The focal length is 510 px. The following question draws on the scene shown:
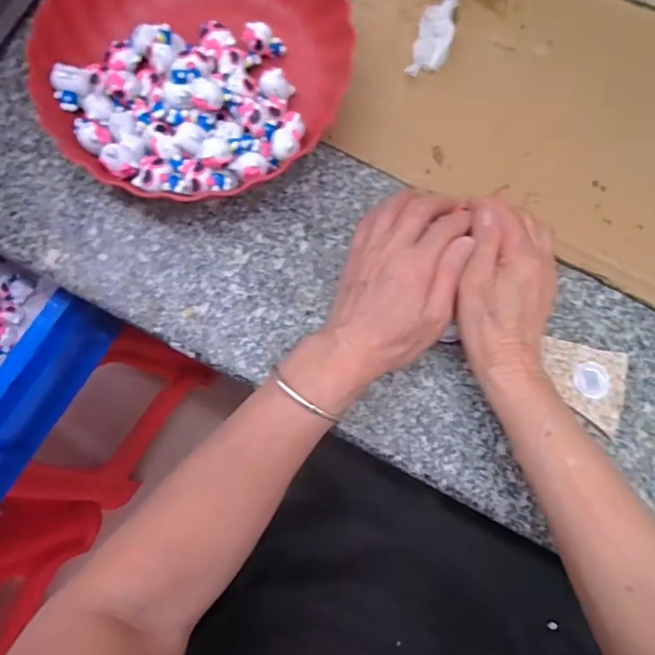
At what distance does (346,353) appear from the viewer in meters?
0.342

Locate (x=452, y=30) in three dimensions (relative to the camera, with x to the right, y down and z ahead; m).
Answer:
(0.106, -0.249, 0.421)

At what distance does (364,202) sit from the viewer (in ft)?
1.357

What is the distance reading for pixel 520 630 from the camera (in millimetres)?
416

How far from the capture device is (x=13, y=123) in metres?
0.439

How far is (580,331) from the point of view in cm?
38.6

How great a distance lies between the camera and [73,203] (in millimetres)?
423

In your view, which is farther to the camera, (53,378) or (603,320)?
(53,378)

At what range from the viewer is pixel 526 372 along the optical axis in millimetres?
317

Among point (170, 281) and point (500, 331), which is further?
point (170, 281)

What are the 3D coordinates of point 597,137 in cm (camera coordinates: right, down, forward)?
(23.2, -16.4, 42.5)

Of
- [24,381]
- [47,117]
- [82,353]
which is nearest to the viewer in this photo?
[47,117]

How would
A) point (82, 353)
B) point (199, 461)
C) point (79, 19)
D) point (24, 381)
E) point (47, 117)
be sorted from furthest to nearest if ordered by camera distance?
point (82, 353) > point (24, 381) > point (79, 19) > point (47, 117) > point (199, 461)

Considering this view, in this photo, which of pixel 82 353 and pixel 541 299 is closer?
pixel 541 299

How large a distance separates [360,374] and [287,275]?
0.360 ft

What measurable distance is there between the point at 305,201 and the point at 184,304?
127 mm

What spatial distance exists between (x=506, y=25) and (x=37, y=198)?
425mm

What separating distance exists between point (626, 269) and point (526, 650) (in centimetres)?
31.5

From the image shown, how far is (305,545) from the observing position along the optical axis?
416 millimetres

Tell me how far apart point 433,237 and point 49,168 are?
0.319 metres

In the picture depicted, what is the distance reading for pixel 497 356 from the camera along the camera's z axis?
32.6 centimetres

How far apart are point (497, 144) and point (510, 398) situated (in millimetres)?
231

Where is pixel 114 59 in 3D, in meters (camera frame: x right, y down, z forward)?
(-0.172, -0.218, 0.422)
